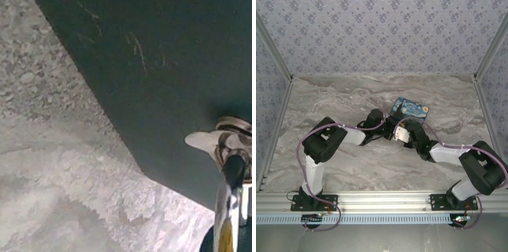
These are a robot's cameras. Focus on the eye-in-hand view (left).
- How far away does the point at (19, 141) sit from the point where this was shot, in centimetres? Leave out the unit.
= 10.8
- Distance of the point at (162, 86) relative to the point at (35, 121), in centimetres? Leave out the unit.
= 3.2
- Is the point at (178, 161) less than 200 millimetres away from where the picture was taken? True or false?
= True.
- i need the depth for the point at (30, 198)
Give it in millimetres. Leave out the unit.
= 121
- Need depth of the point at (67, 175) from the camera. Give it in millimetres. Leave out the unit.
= 132
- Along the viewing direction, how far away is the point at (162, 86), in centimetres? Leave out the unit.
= 9.2
